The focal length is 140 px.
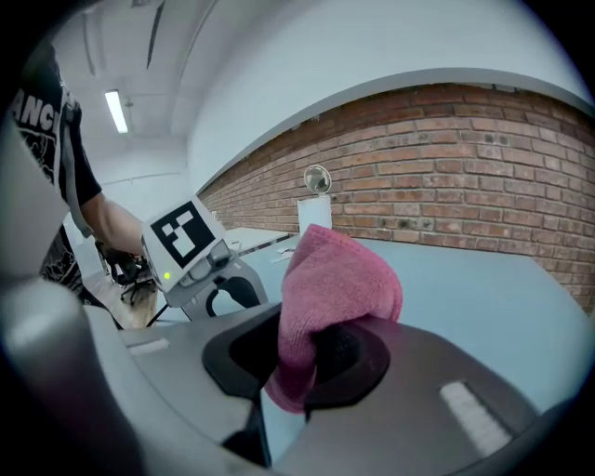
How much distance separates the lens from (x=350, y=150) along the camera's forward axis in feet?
1.925

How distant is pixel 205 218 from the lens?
0.451ft

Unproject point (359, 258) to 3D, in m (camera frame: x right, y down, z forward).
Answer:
(0.039, 0.016, 0.088)

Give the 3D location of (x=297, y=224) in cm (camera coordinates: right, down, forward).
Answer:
(-2.1, -6.7, 93.9)

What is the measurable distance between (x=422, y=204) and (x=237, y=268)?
65.4 centimetres

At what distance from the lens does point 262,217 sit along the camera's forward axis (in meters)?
1.200

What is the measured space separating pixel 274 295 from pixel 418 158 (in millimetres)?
699

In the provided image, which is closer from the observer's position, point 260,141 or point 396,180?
point 396,180

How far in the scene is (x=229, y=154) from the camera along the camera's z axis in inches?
44.43

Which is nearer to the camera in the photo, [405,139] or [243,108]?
[405,139]

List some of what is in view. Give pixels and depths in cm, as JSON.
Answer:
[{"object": "cloth", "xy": [335, 278], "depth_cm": 8.5}]

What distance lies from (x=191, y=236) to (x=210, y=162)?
1976 mm

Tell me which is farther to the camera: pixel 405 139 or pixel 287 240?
pixel 287 240

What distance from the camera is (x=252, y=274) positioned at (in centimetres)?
19.7

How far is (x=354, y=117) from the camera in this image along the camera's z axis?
52.2 centimetres

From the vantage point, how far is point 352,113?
52.1 centimetres

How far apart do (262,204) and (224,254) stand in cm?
107.6

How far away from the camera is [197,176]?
2.127 meters
